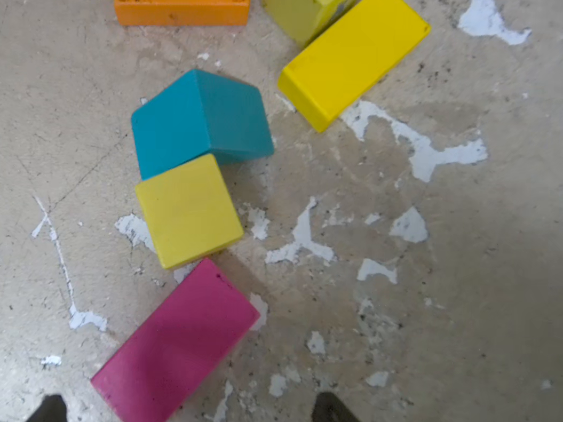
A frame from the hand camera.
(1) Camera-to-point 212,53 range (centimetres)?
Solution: 16.1 centimeters
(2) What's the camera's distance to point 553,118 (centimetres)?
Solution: 19.2 centimeters
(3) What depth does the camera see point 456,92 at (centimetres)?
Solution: 18.4 centimeters
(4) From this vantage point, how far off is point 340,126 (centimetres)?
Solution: 16.9 centimeters
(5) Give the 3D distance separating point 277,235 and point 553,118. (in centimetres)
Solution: 13.0 centimeters
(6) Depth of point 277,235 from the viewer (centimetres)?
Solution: 15.6 centimeters
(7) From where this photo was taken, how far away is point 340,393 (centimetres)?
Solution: 15.2 centimeters
